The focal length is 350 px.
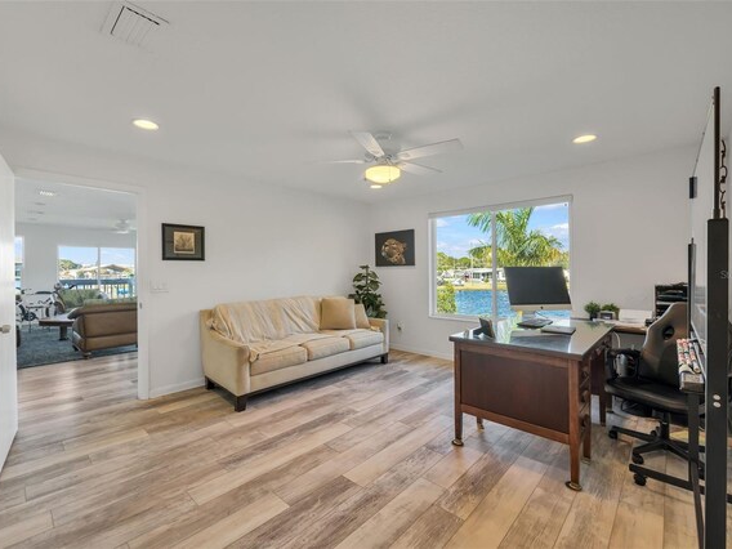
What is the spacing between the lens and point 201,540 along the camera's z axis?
164 cm

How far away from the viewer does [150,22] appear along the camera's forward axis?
5.22 ft

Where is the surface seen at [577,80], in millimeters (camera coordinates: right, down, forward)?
(1282, -1178, 2150)

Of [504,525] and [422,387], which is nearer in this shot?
[504,525]

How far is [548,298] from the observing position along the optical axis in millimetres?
2998

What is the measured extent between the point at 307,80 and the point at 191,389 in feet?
10.9

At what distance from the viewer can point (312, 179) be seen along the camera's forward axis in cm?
435

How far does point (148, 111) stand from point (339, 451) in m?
2.80

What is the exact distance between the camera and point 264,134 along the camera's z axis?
9.50 ft

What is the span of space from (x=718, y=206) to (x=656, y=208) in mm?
2780

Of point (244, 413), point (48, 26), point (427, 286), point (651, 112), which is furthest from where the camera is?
point (427, 286)

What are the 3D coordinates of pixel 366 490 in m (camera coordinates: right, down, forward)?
(0.00, 1.27, 2.04)

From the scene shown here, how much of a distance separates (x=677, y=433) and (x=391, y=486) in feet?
7.80

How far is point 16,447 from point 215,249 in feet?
7.72

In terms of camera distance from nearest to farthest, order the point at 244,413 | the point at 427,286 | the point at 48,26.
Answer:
1. the point at 48,26
2. the point at 244,413
3. the point at 427,286

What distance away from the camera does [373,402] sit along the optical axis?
11.0ft

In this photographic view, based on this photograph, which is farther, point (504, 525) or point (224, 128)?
point (224, 128)

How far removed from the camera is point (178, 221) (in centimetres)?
370

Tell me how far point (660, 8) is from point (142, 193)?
4.05 meters

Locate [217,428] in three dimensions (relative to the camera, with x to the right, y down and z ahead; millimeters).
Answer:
(-1237, 1275, 2827)

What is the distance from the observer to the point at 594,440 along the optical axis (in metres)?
2.67

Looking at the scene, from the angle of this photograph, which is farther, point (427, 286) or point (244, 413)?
point (427, 286)

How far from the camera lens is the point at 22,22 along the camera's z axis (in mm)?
1570
